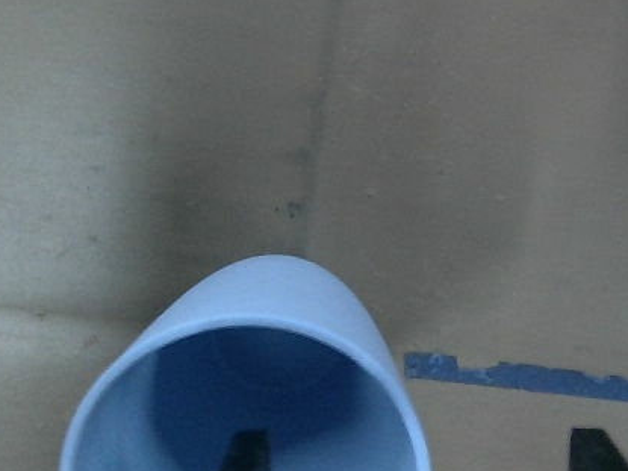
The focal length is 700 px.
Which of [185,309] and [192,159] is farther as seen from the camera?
[192,159]

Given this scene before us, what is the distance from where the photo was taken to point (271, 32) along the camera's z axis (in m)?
0.235

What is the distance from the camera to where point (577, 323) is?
254mm

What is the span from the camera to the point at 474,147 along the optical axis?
241 millimetres

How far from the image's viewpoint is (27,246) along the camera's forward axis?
0.253 metres

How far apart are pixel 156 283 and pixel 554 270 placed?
0.143 m

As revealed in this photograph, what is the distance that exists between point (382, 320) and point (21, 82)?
0.485 ft

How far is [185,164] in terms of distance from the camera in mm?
245

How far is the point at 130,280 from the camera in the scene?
0.255m

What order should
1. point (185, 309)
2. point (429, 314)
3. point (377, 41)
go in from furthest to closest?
point (429, 314) → point (377, 41) → point (185, 309)

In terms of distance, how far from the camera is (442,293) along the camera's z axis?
0.830ft

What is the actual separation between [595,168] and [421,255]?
69mm

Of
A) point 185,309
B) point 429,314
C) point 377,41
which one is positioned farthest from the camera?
point 429,314

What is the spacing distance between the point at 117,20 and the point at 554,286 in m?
0.179

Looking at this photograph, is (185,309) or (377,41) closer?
(185,309)

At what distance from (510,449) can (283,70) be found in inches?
6.46

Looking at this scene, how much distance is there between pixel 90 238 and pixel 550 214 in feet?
0.534

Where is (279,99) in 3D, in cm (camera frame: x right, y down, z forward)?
(-1.2, -4.7, 23.9)

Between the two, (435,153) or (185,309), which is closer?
(185,309)

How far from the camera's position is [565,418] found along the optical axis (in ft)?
0.862

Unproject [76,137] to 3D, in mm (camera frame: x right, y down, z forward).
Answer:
(-80, -34, 244)

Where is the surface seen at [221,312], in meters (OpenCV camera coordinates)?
(-0.020, 0.016, 0.154)

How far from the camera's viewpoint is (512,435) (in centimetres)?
26.5
